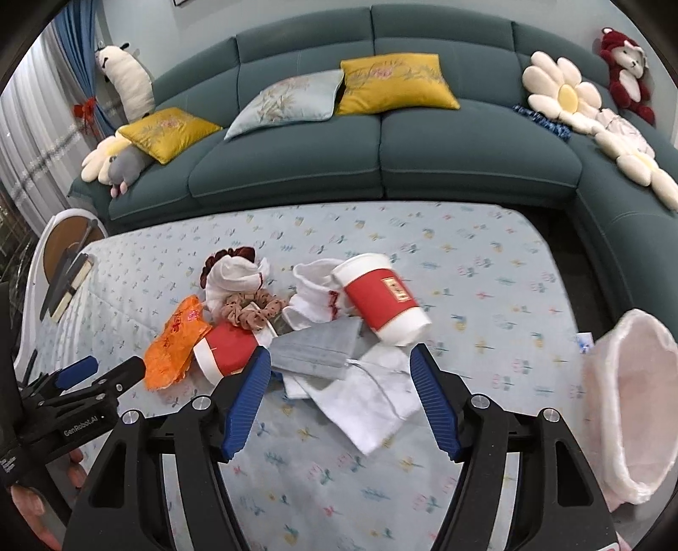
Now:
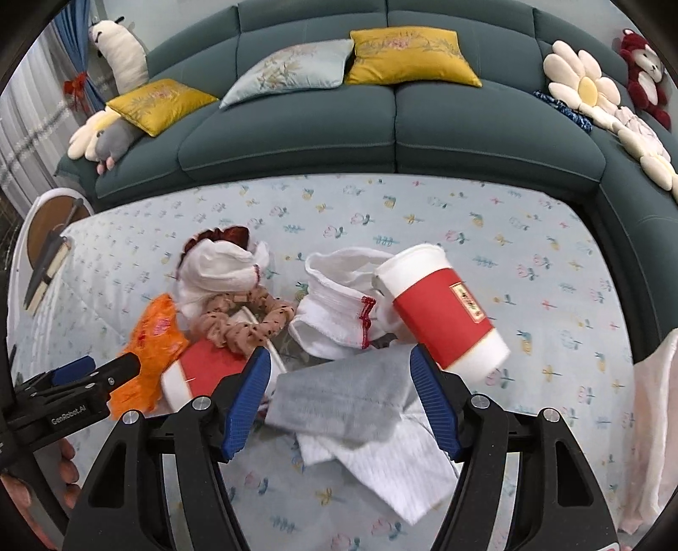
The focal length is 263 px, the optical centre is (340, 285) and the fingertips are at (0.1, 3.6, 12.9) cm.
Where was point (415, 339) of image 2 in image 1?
[361, 315]
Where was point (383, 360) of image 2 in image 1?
[336, 324]
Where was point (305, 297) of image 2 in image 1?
[294, 295]
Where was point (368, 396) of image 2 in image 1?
[326, 347]
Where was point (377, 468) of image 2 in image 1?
[339, 407]
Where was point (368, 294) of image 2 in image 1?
[333, 289]
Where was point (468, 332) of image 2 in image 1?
[392, 308]
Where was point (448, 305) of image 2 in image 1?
[380, 292]
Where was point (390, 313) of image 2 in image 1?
[346, 300]
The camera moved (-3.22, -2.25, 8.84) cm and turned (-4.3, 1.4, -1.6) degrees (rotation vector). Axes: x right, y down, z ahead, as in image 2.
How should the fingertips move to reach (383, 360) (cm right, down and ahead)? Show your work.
Same point in image 1: (336, 324)
Lens distortion: small
Without the rotation = (336, 324) rotated by (4.3, -1.4, 1.6) degrees = (329, 304)
Shift in y = 304 − 360 = -56 px
Pixels from centre = 304 − 285 = 19 px
Depth = (focal length × move down − pixels from centre × move ahead) ÷ shift = (263 × (-2.25) − 19 × 8.84) ÷ (-56) = (-591.75 − 167.96) ÷ (-56) = -759.71 ÷ (-56) = 13.6 cm
Right of the camera ≈ 2.3 cm
Down from the camera ≈ 4.1 cm
From the fingertips = (right, down, depth) − fingertips = (2.3, 4.1, 13.6) − (0.1, 3.6, 12.9) = (2.2, 0.5, 0.7) cm
If I closed now, would that point be between the fingertips? maybe
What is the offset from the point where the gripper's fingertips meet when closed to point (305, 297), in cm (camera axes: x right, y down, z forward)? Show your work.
Same point in image 1: (294, 295)
Lens distortion: small
Without the rotation = (294, 295) rotated by (4.3, -1.4, 1.6) degrees = (287, 274)
Shift in y = 274 − 297 = -23 px
Pixels from centre = 274 − 285 = -11 px
Depth = (focal length × move down − pixels from centre × move ahead) ÷ shift = (263 × (-2.25) − (-11) × 8.84) ÷ (-23) = (-591.75 − (-97.24)) ÷ (-23) = -494.51 ÷ (-23) = 21.5 cm
Right of the camera = (x − centre x) × depth ÷ focal length = (305 − 340) × 21.5 ÷ 263 = -2.9 cm
Down from the camera = (y − centre y) × depth ÷ focal length = (297 − 285) × 21.5 ÷ 263 = 1.0 cm
From the fingertips = (right, down, depth) − fingertips = (-2.9, 1.0, 21.5) − (0.1, 3.6, 12.9) = (-3.0, -2.6, 8.6) cm
If I closed now, would that point be between the fingertips? no
